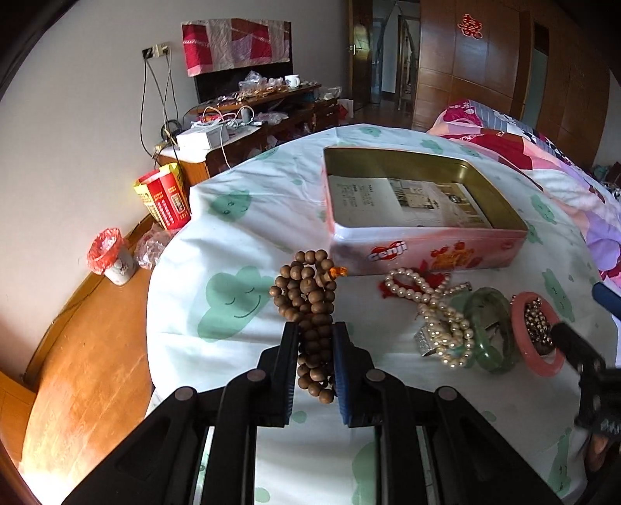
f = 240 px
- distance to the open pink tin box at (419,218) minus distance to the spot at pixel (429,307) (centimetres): 9.2
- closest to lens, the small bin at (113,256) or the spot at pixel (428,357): spot at pixel (428,357)
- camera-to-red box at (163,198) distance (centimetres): 99.9
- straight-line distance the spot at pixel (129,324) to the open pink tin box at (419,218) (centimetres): 112.9
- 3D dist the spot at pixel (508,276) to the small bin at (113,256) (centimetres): 128.4
